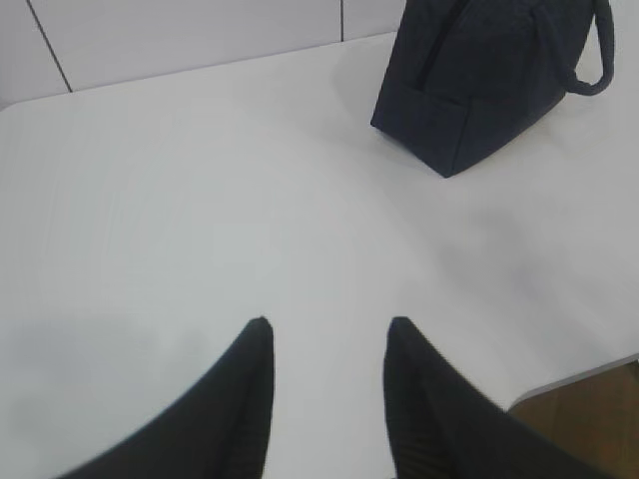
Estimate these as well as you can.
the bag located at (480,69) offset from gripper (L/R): right by 12.8 centimetres
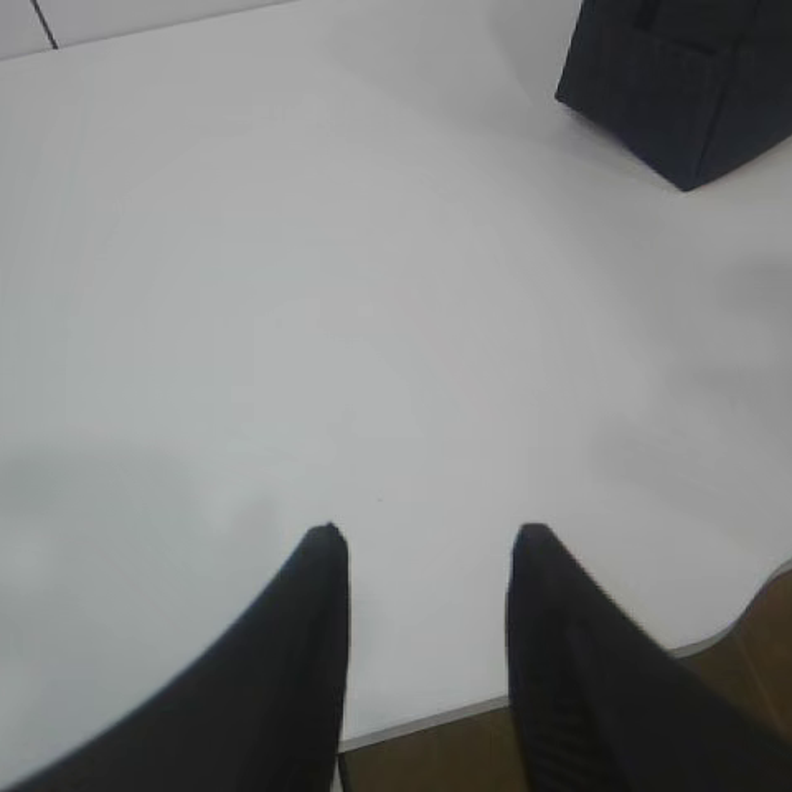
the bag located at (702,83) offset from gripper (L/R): right by 14.0 centimetres
